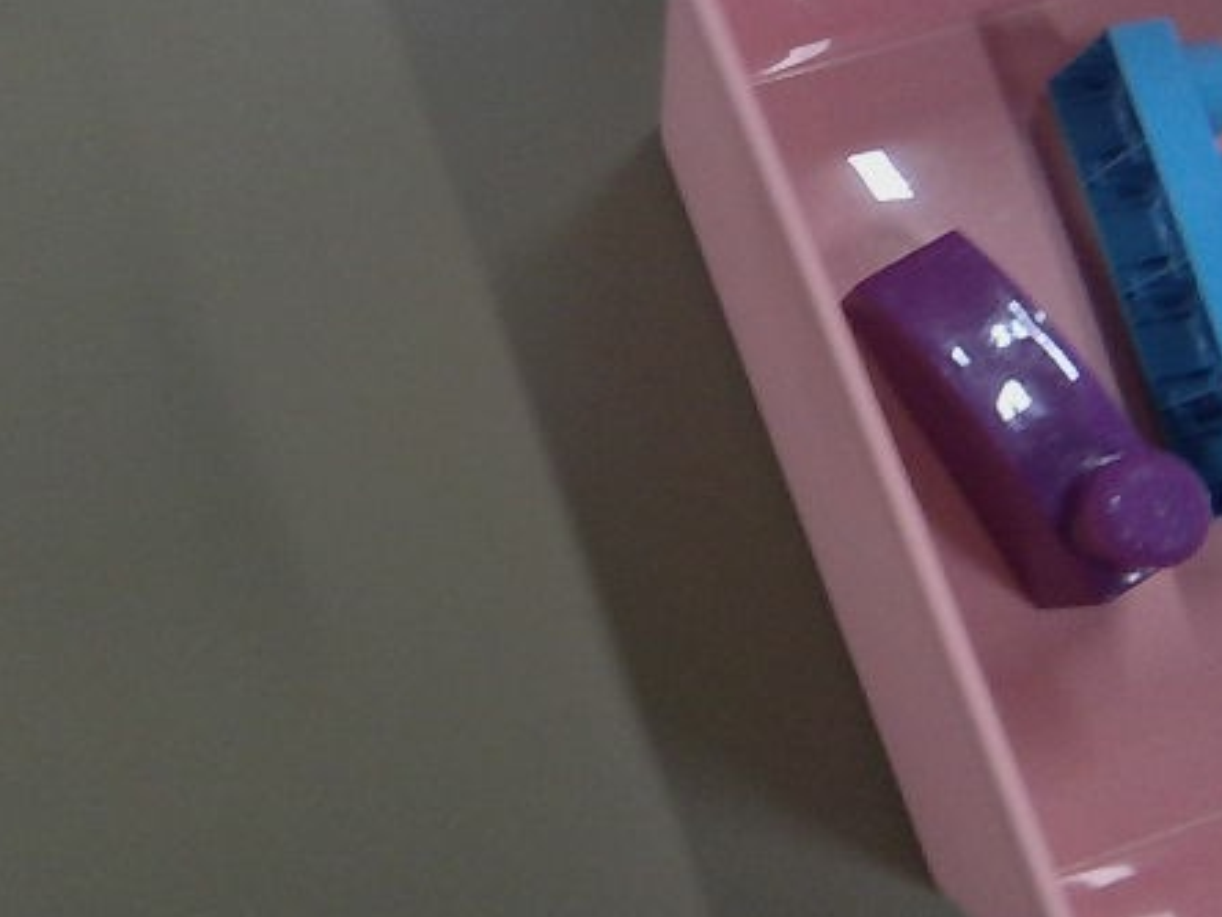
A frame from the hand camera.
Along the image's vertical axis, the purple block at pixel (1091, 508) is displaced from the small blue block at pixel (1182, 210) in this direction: down.
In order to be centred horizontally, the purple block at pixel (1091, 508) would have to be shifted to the left.
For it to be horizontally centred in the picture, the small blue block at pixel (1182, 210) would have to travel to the left.
